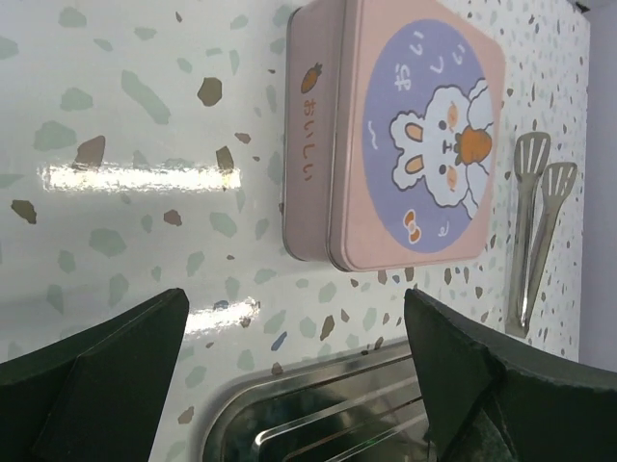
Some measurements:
In the left-right direction, the pink tin box seen at <395, 82> is displaced from the claw by 0.060 m to the right.
Relative to the camera, the pink tin box seen at <395, 82> sits at a depth of 0.233 m.
